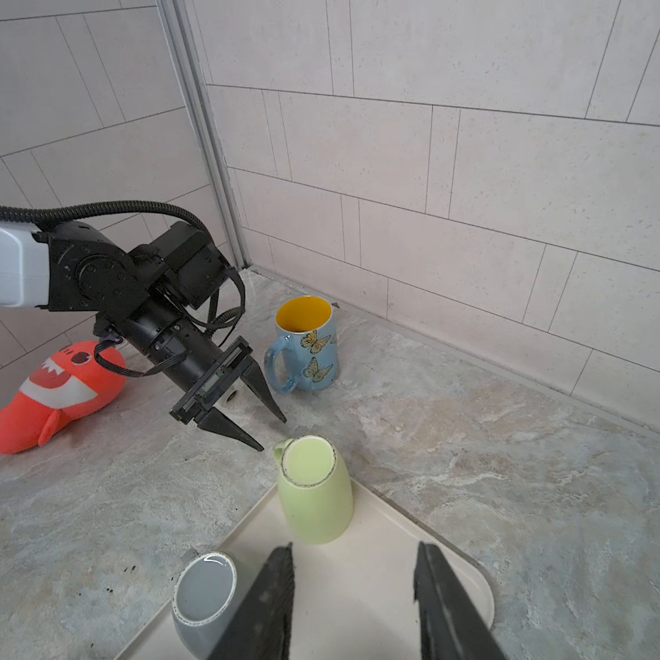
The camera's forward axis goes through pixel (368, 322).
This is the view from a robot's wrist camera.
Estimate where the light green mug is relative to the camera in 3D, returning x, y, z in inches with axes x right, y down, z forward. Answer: (-1.5, 5.0, 14.2)
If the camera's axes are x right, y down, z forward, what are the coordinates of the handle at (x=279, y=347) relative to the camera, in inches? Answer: (-4.1, -0.4, 20.3)
